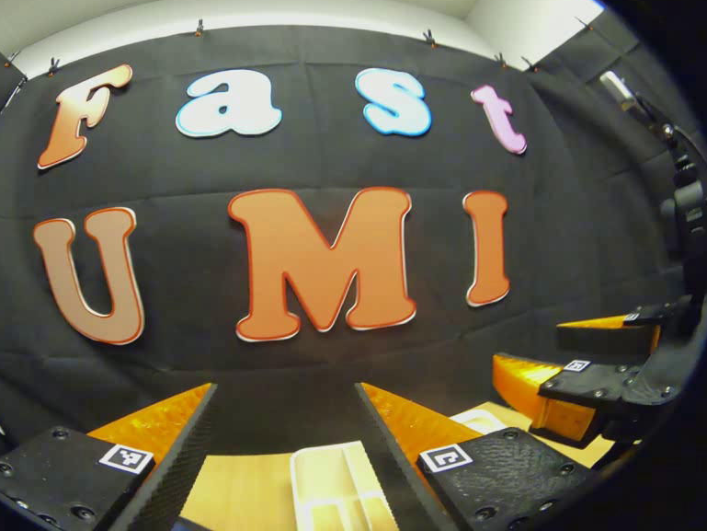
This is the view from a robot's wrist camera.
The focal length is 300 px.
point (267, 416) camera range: 22.6 inches
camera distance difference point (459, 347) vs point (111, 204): 11.0 inches
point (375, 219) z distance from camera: 24.1 inches
